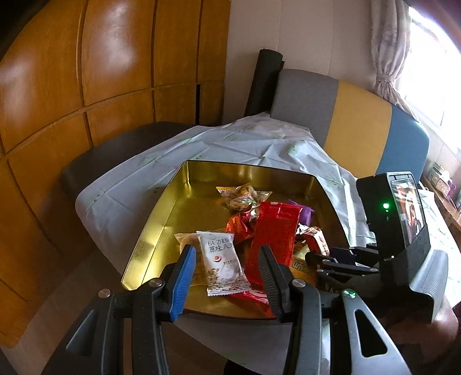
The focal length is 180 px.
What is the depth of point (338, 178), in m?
0.432
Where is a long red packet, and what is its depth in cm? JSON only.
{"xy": [274, 230], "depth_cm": 21.3}
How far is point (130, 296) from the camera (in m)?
0.069
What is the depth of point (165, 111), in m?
0.880
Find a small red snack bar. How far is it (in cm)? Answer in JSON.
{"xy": [318, 242], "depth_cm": 19.7}
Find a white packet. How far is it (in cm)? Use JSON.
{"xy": [222, 259], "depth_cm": 20.1}
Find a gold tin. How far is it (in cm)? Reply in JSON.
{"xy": [155, 230], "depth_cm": 24.6}
